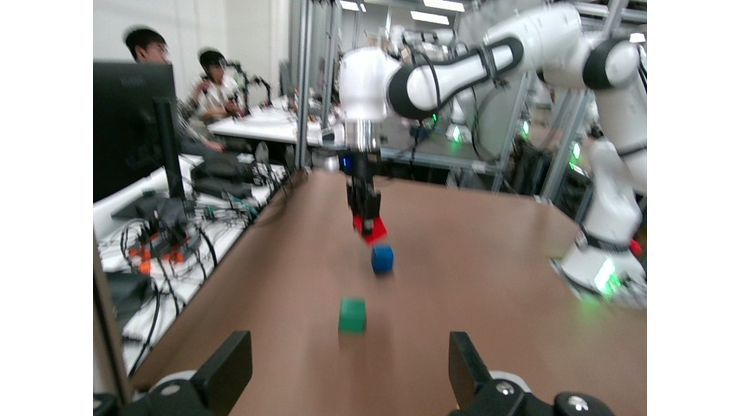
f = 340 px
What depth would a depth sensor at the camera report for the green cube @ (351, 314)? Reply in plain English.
The camera depth at the green cube @ (351, 314) is 670 millimetres.

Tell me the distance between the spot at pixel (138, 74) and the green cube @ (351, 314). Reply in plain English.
The spot at pixel (138, 74) and the green cube @ (351, 314) sit about 897 millimetres from each other.

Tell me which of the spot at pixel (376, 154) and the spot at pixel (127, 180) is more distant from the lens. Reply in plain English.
In this photo, of the spot at pixel (376, 154) and the spot at pixel (127, 180), the more distant one is the spot at pixel (127, 180).

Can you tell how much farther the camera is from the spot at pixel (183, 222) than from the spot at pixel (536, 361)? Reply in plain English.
Behind the spot at pixel (536, 361), at a greater camera distance, sits the spot at pixel (183, 222), by 235 millimetres.

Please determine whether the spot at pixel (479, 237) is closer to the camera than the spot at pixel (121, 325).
No

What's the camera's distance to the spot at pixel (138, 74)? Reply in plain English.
From where the picture was taken, the spot at pixel (138, 74) is about 936 millimetres away.

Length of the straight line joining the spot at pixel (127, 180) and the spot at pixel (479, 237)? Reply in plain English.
distance from the spot at pixel (127, 180) to the spot at pixel (479, 237) is roughly 1088 millimetres

